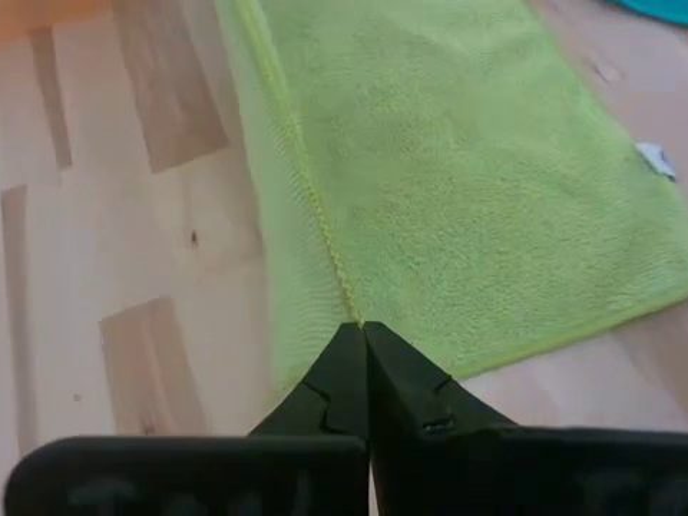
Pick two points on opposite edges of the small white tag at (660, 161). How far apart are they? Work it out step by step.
True size ≈ 2.4 cm
Edge pixels: (643, 142), (675, 179)
Size in pixels = sqrt((675 - 643)^2 + (179 - 142)^2) = 49 px
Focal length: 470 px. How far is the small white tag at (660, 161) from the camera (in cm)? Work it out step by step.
Distance from the camera = focal length * true size / size in pixels = 470 * 2.4 / 49 = 23.0 cm
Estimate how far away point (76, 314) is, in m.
0.227
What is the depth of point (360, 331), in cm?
10.0
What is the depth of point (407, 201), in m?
0.235
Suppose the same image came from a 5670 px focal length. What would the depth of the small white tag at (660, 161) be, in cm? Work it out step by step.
Distance from the camera = focal length * true size / size in pixels = 5670 * 2.4 / 49 = 277.7 cm
